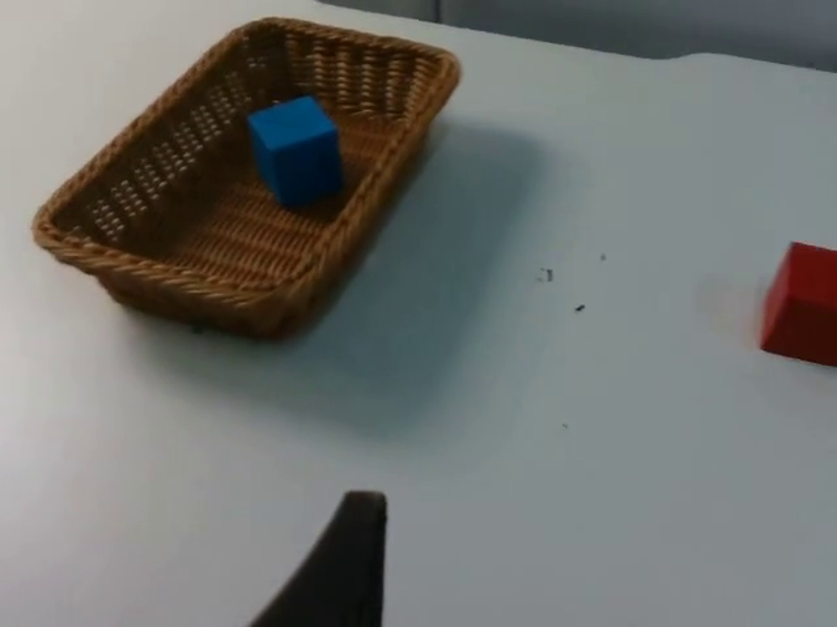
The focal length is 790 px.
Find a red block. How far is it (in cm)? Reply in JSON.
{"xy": [801, 301], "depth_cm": 45.5}
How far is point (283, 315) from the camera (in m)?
0.48
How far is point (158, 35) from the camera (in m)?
0.77
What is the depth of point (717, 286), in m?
0.53
